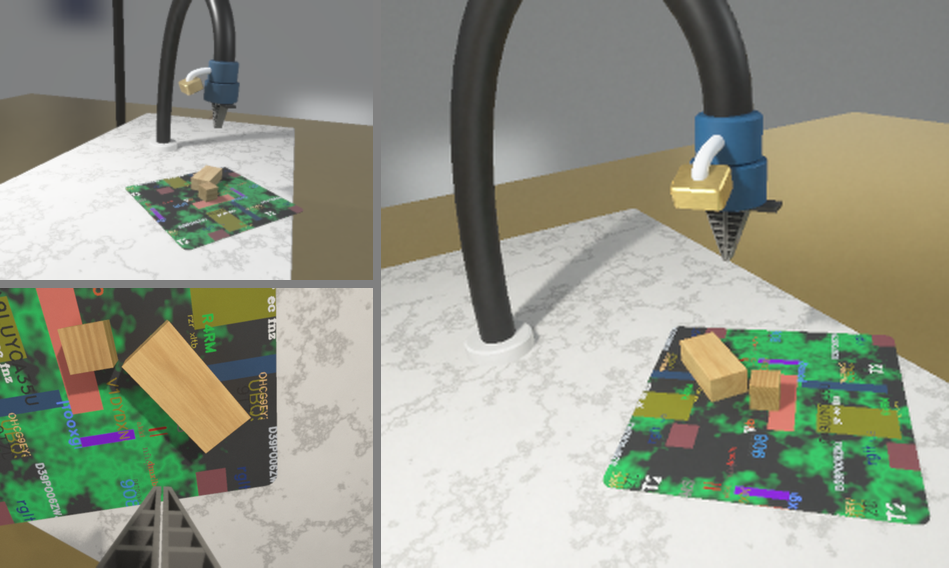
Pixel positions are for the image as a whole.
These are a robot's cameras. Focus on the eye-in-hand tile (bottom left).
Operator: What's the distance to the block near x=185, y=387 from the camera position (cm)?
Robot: 21.1 cm.
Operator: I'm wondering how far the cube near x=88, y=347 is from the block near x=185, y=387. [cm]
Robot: 7.2 cm.
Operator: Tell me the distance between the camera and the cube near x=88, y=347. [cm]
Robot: 19.2 cm.
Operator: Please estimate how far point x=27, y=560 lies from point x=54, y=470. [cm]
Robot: 128.8 cm.
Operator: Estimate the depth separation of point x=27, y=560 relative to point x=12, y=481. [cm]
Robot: 100.1 cm.
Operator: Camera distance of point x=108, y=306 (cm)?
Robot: 21.1 cm.
